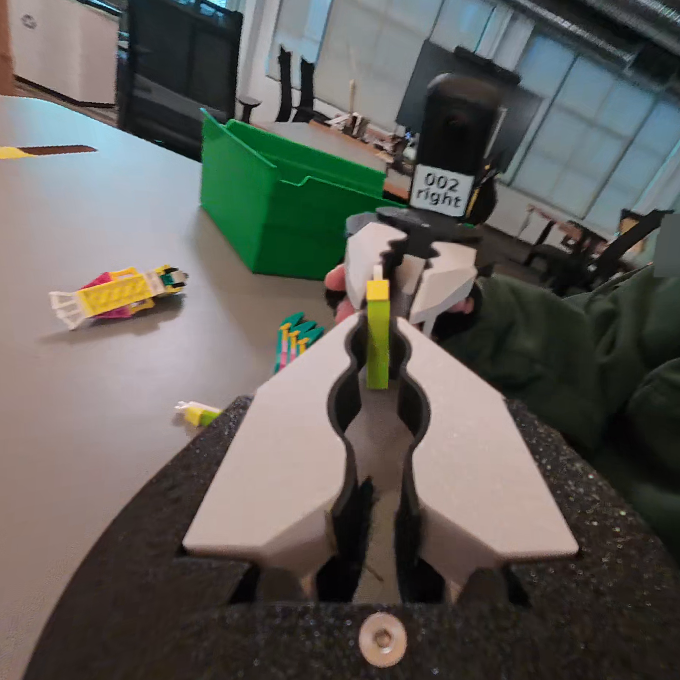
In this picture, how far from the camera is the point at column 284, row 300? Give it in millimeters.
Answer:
384 millimeters.
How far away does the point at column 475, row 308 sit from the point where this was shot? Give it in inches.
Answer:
10 inches.
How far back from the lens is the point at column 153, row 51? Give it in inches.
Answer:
74 inches.
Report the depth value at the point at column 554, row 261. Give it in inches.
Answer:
124 inches.
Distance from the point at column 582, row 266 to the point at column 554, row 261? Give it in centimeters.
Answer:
26 centimeters.
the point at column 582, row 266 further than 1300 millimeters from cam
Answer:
Yes.
